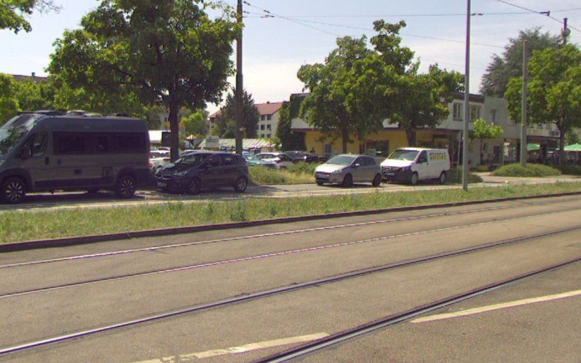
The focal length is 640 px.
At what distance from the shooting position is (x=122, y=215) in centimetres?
1138

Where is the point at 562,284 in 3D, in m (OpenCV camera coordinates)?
(3.10, 1.15, 8.29)

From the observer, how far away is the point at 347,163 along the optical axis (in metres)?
31.0

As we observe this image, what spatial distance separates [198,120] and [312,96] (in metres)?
18.3

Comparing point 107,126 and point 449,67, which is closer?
point 107,126

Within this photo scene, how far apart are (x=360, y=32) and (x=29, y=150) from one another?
113 feet

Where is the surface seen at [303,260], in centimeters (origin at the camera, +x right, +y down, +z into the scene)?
(15, 103, 898)

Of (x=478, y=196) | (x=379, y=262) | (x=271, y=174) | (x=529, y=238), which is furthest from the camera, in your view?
(x=271, y=174)

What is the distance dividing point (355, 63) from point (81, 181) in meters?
24.3

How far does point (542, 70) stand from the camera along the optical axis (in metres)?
62.7

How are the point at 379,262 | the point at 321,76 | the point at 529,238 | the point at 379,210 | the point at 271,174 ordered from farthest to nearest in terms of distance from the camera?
the point at 321,76 > the point at 271,174 > the point at 379,210 > the point at 529,238 > the point at 379,262

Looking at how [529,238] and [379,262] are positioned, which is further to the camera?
[529,238]

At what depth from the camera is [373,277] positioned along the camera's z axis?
8.07 metres

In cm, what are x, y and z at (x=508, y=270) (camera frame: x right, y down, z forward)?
(278, 111, 914)

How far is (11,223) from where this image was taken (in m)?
9.61

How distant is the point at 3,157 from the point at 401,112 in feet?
86.9

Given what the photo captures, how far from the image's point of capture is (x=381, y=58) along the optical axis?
135 feet

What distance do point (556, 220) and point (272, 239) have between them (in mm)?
8088

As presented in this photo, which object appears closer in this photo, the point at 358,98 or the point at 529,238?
the point at 529,238

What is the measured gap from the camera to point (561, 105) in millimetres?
59868

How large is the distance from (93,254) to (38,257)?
824 millimetres

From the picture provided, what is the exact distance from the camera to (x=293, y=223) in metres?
13.1

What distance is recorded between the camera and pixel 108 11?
1003 inches
